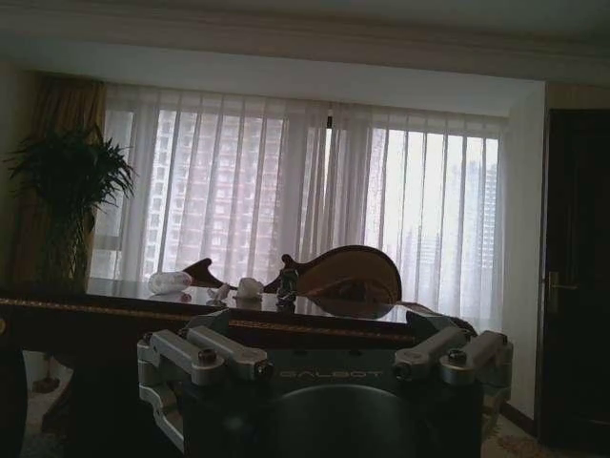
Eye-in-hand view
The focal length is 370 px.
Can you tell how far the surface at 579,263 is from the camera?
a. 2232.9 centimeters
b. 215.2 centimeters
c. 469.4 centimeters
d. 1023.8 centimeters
b.
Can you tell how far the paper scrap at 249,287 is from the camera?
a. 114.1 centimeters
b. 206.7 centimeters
a.
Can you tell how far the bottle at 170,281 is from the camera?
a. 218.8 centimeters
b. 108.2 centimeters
b.
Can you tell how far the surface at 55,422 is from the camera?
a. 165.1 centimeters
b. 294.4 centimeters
a.
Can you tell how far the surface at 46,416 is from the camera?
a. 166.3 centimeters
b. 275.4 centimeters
a.
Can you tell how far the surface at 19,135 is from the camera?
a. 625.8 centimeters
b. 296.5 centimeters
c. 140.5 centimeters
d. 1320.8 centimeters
b.
